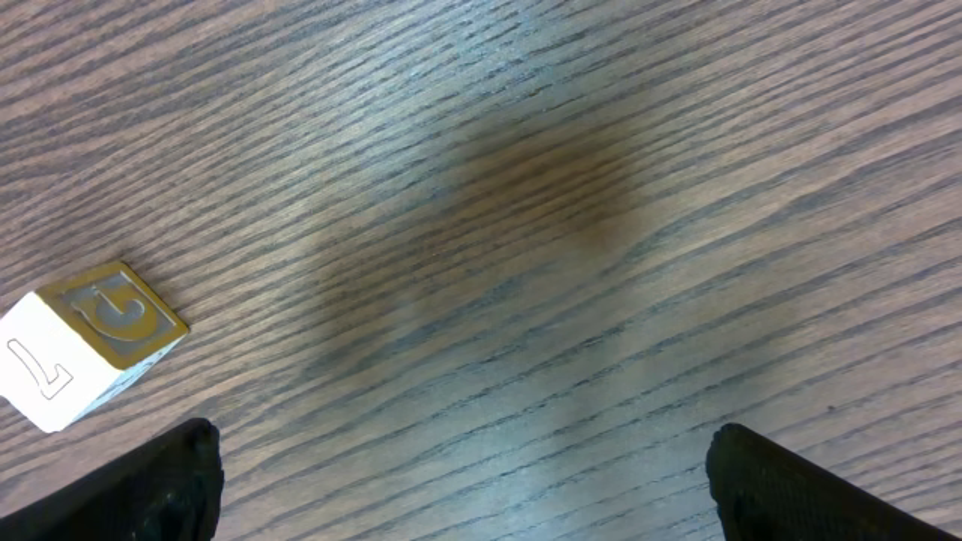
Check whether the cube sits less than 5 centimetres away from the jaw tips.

No.

